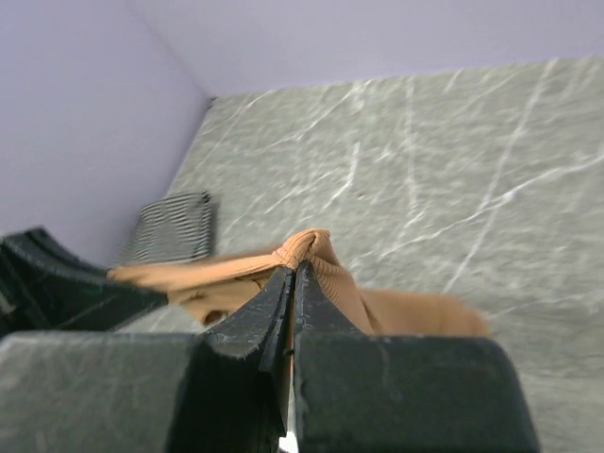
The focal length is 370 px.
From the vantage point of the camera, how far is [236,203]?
790mm

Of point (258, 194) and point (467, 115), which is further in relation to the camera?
point (258, 194)

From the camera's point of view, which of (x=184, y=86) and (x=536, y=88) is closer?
(x=536, y=88)

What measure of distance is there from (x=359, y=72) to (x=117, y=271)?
65.6cm

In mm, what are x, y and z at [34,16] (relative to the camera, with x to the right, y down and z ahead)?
(-516, -391, 690)

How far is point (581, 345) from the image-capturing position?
43.1cm

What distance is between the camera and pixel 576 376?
421mm

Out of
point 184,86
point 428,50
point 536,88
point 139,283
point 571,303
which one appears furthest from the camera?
point 184,86

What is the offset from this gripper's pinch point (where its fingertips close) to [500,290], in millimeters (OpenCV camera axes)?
(262, 69, 346)

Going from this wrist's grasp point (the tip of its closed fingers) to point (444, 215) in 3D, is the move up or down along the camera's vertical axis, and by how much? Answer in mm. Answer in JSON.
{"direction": "up", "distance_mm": 33}

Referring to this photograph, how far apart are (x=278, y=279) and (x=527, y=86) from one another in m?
0.673

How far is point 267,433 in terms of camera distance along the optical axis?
0.241ft

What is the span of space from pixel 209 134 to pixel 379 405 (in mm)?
988

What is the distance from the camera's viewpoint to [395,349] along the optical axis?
3.3 cm

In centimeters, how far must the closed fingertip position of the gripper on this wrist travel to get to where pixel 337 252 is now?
48.4

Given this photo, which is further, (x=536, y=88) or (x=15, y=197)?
(x=15, y=197)

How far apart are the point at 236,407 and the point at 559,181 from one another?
0.607 metres

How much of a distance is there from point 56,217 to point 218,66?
1.675 feet

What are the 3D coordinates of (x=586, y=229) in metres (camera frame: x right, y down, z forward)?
(0.365, 0.006, 0.483)

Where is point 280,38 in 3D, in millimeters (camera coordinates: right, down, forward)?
(-60, -392, 774)

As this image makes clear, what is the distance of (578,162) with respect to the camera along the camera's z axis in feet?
1.726

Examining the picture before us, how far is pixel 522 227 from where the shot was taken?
519 mm

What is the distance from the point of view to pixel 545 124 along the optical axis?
57.4 centimetres

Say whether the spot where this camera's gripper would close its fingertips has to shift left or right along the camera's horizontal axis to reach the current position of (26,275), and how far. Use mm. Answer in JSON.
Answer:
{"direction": "left", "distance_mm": 199}

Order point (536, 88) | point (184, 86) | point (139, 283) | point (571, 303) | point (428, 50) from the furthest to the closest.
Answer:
point (184, 86)
point (428, 50)
point (536, 88)
point (571, 303)
point (139, 283)

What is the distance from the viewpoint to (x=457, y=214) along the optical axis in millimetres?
569

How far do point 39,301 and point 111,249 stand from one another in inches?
24.90
